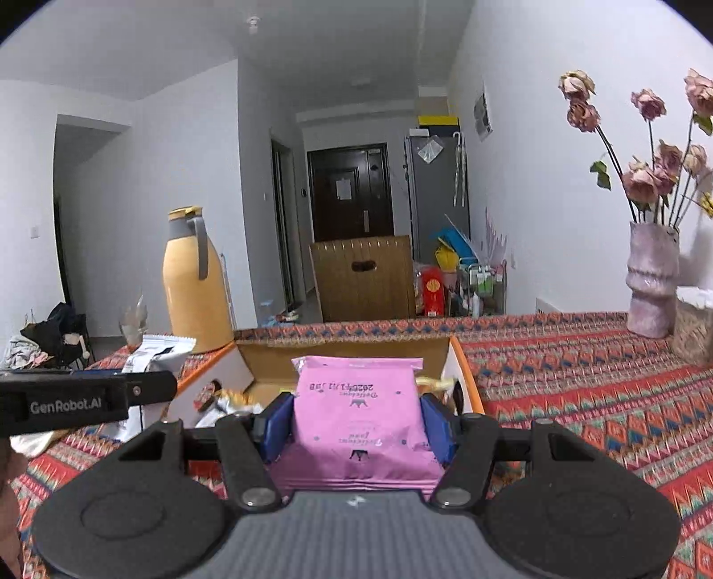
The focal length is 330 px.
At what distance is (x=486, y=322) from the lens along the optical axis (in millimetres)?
685

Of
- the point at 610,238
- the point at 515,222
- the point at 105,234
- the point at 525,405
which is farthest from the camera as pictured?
the point at 105,234

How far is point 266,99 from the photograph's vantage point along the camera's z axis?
2.964 m

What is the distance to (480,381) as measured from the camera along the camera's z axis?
0.450 metres

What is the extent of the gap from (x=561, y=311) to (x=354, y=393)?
1380 mm

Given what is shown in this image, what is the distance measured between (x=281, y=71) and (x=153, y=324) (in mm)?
3023

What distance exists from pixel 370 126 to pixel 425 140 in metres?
1.921

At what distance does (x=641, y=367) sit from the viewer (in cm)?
39.8

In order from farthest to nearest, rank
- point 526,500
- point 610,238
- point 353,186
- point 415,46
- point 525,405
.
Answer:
point 353,186 → point 415,46 → point 610,238 → point 525,405 → point 526,500

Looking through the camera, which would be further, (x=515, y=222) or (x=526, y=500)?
(x=515, y=222)

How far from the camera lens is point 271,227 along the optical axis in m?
3.307

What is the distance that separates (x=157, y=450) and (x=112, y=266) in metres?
3.956

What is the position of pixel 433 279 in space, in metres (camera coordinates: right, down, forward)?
(0.460, -0.260, 1.981)

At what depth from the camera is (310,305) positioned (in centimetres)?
399.2

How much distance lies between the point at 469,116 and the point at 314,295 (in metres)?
3.039

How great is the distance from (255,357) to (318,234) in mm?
4595

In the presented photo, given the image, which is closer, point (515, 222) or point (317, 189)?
point (515, 222)

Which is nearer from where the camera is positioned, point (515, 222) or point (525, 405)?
point (525, 405)

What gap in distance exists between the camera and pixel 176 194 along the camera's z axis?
2.630m

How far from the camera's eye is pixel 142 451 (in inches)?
2.69

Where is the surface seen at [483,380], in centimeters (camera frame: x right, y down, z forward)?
(18.2, 8.5, 45.3)

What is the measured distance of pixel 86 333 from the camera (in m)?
1.848

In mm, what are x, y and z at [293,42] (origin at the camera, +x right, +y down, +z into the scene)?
(-568, -2462, 2109)
